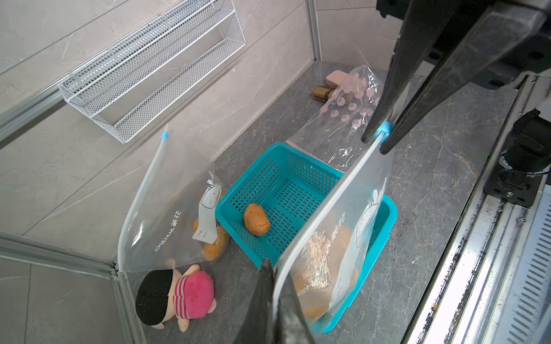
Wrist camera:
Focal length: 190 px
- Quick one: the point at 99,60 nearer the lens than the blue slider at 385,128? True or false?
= False
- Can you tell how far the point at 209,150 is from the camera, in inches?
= 30.0
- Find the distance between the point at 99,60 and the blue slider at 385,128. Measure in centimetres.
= 60.7
